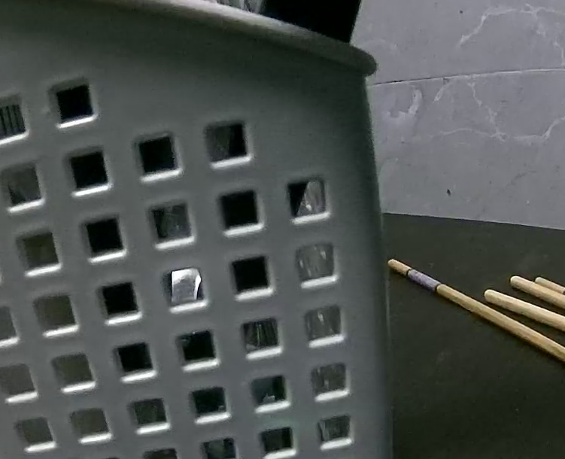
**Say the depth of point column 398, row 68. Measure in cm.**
Approx. 57 cm

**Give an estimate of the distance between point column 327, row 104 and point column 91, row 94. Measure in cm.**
Approx. 3 cm

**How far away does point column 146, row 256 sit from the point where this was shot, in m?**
Approx. 0.07 m

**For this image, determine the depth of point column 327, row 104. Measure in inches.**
Approx. 3 in

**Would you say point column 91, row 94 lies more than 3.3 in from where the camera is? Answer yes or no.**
No

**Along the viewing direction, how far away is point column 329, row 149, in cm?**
Approx. 7 cm

